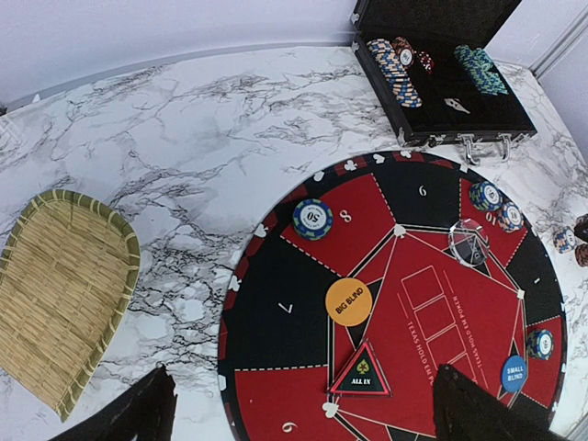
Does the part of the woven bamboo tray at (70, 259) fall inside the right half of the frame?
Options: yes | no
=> no
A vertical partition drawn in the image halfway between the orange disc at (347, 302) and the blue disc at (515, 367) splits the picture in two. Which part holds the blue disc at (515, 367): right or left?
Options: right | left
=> right
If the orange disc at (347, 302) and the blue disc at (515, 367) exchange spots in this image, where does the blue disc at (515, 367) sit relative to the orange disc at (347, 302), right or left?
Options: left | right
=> left
